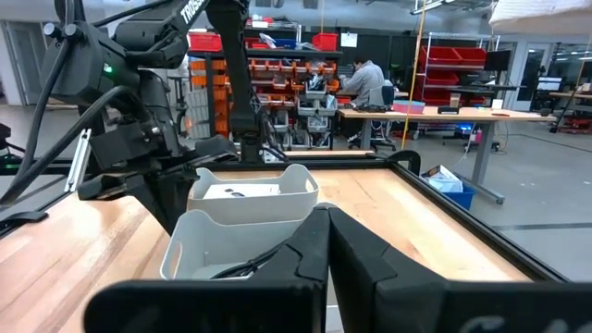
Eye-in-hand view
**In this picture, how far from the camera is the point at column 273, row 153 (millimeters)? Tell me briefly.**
Roughly 762 mm from the viewpoint.

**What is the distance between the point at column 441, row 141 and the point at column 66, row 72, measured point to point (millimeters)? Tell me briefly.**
My estimate is 4357 mm.

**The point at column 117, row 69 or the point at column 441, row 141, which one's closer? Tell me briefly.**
Looks like the point at column 117, row 69.

